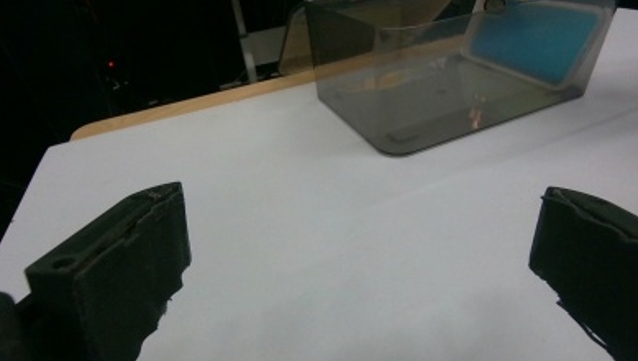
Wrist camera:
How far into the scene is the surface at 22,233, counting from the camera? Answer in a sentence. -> The surface at 22,233 has a depth from the camera of 26.5 centimetres.
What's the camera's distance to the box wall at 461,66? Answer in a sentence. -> The box wall at 461,66 sits 25.9 centimetres from the camera.
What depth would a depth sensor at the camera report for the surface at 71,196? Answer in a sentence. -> The estimated depth of the surface at 71,196 from the camera is 29.7 centimetres.
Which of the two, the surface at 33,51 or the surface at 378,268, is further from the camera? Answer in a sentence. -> Given the surface at 33,51 and the surface at 378,268, the farther one from the lens is the surface at 33,51.
